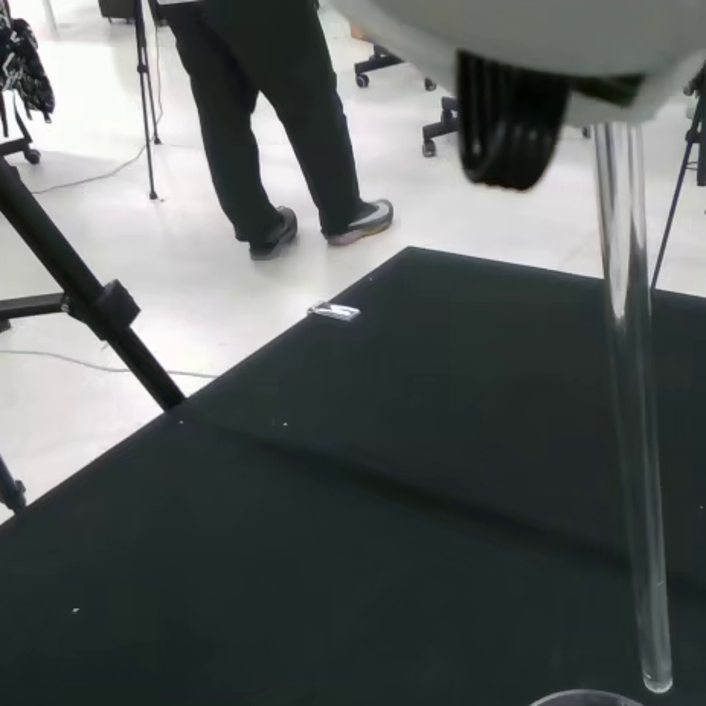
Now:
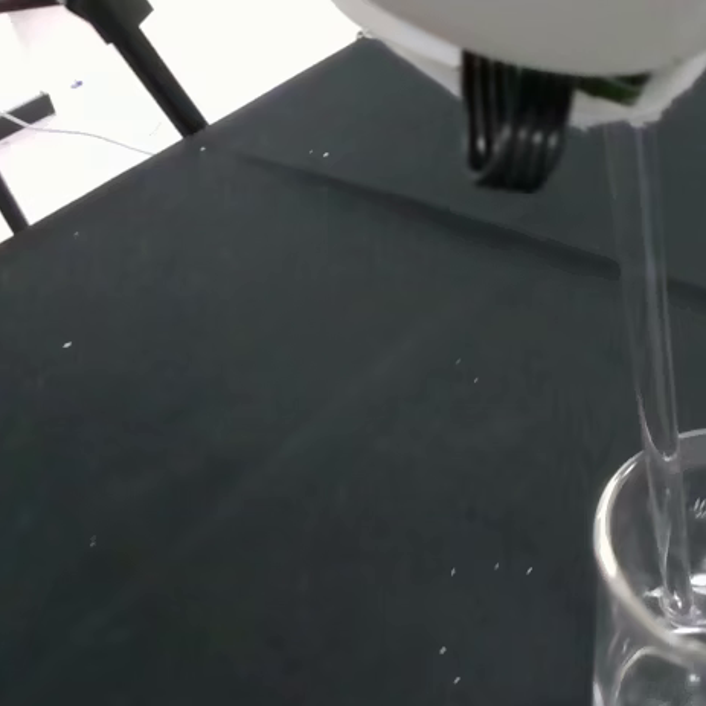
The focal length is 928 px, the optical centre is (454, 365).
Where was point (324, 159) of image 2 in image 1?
[285, 428]
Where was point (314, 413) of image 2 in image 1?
[285, 665]
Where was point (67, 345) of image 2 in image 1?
[77, 612]
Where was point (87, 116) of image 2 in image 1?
[45, 337]
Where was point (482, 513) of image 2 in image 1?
out of view
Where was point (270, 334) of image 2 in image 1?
[246, 594]
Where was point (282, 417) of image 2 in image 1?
[259, 669]
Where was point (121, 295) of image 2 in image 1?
[120, 564]
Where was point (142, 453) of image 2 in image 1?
out of view
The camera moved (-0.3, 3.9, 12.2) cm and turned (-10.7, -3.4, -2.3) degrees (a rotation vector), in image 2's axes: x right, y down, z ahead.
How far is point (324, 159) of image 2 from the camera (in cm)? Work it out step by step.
Same point in image 1: (285, 428)
Lens distortion: small
Corrected for the turn = (285, 428) rotated by (10.7, 3.4, 2.3) degrees = (342, 249)
Disparity in y = 249 − 159 = 90 px
Pixels from centre = 249 − 365 = -116 px
Depth = (focal length × move down − pixels from centre × move ahead) / disparity = (928 × 3.9 − (-116) × 12.2) / 90 = (3619.2 − (-1415.2)) / 90 = 5034.4 / 90 = 55.9 cm
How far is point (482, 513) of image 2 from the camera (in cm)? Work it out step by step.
Same point in image 1: out of view, so can't triangulate
Estimated depth ≈ 34.3 cm
